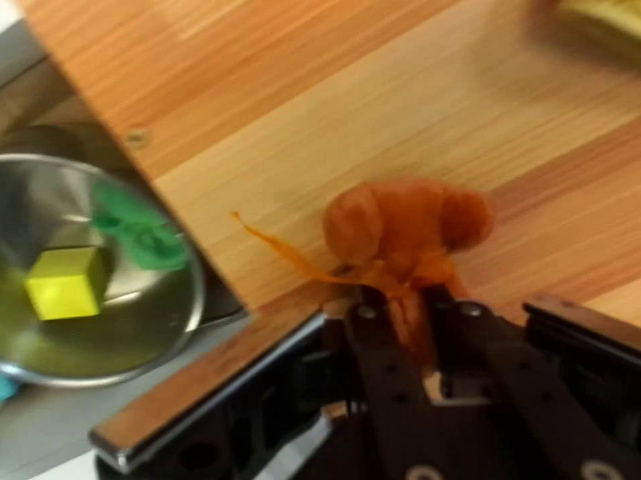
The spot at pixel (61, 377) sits 24.5cm from the camera.
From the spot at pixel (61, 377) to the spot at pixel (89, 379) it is 1.4cm.
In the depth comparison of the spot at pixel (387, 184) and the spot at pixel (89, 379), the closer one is the spot at pixel (387, 184).
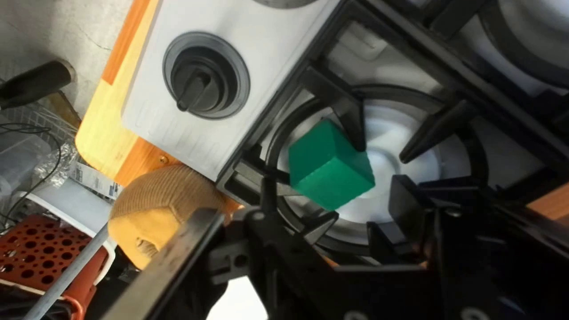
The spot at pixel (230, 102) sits 17.9cm from the camera.
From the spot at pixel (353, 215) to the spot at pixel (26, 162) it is 94.0cm.
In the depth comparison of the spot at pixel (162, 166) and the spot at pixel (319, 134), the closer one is the spot at pixel (319, 134).
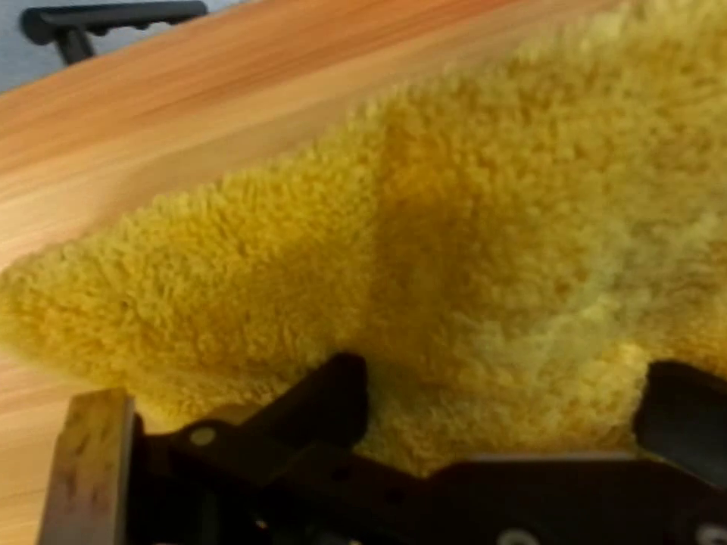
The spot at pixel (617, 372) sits 12.3cm from the camera.
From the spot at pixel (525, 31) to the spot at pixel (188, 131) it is 7.3cm.
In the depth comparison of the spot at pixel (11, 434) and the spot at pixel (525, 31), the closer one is the spot at pixel (525, 31).
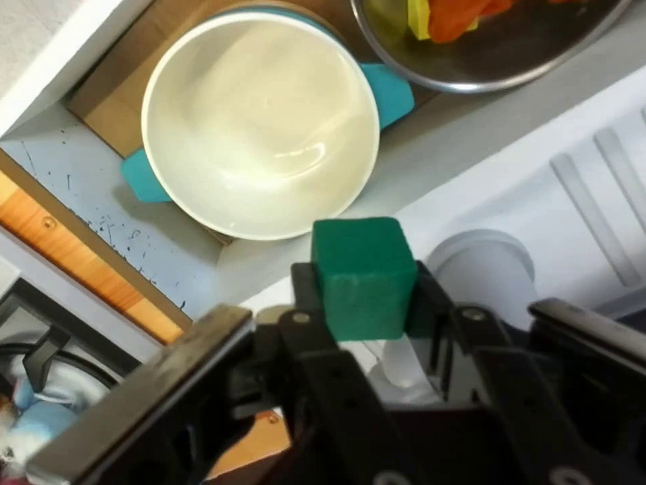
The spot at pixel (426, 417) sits 9.6cm from the camera.
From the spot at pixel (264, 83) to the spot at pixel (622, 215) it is 20.0cm.
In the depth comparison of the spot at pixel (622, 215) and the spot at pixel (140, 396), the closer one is the spot at pixel (140, 396).
